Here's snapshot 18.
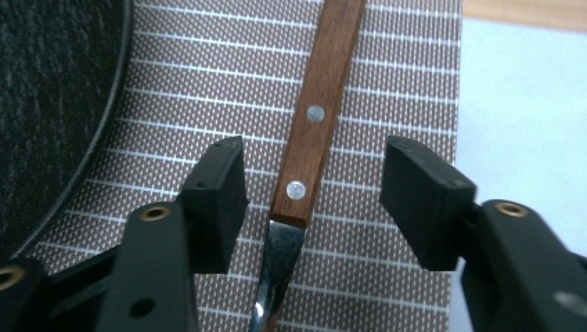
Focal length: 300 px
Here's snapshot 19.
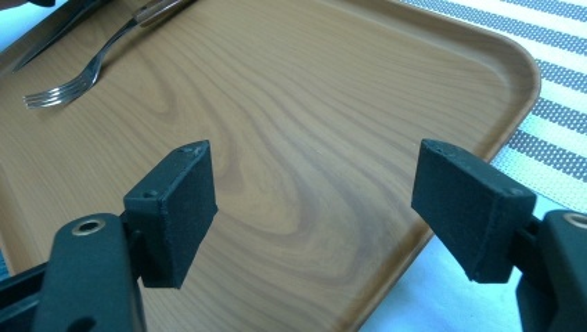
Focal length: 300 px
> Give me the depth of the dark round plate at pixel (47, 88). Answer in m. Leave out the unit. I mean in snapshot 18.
0.108
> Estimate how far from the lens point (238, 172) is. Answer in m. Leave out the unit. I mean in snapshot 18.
0.089
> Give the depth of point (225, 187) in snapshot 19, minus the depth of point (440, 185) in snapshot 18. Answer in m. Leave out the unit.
0.097
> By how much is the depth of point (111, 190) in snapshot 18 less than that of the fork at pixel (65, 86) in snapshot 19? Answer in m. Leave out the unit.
0.125
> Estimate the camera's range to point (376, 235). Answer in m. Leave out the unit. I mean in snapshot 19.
0.135
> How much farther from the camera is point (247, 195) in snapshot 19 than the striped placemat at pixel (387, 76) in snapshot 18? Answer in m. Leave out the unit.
0.040
